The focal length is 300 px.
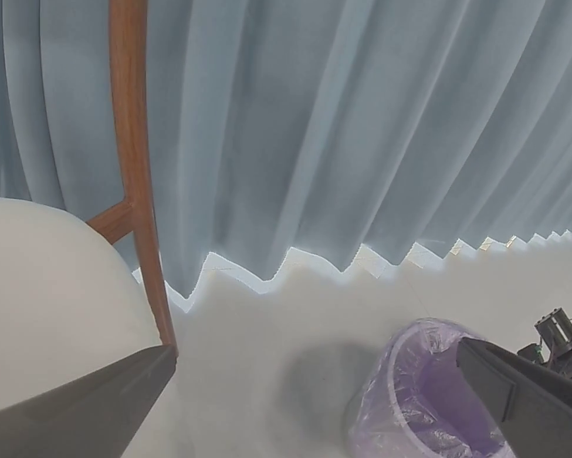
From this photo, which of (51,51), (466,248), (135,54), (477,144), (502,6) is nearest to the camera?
(135,54)

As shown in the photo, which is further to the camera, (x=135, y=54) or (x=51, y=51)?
(x=51, y=51)

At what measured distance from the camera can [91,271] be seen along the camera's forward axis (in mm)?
189

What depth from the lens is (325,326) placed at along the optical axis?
685 millimetres

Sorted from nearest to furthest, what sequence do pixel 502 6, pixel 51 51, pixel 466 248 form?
pixel 51 51
pixel 502 6
pixel 466 248

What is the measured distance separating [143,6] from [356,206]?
0.56 metres

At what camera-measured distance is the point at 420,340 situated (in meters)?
0.44

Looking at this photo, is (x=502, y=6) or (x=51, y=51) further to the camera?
(x=502, y=6)

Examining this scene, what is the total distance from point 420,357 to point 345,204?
35.4 cm

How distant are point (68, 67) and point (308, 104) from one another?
0.34m

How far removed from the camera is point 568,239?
4.108ft

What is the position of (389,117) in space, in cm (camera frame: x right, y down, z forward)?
(19.1, -20.6, 52.1)

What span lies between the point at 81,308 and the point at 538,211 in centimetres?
136.4

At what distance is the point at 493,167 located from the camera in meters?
0.68

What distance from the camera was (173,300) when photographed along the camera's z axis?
25.66 inches

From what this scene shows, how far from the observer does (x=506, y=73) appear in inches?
18.14

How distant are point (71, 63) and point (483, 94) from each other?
0.70m

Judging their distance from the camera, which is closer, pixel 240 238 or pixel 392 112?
pixel 392 112

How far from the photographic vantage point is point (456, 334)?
0.45 meters

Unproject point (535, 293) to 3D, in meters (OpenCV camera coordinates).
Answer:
(0.895, 0.256, 0.896)

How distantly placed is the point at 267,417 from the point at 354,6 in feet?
2.23

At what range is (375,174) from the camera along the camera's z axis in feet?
1.95

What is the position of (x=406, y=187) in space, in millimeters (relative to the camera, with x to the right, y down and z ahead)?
(288, -98, 692)
